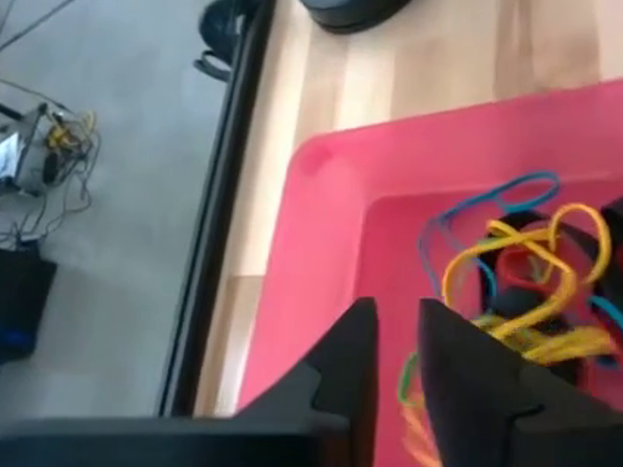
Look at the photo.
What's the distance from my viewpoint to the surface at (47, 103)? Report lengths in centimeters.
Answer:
approx. 303cm
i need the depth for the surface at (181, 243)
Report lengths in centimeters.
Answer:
approx. 190cm
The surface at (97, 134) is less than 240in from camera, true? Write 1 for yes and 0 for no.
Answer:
1
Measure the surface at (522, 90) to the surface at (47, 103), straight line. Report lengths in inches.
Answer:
approx. 131in
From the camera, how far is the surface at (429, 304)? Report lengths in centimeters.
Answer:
approx. 10cm
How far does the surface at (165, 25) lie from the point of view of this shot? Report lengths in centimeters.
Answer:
approx. 262cm
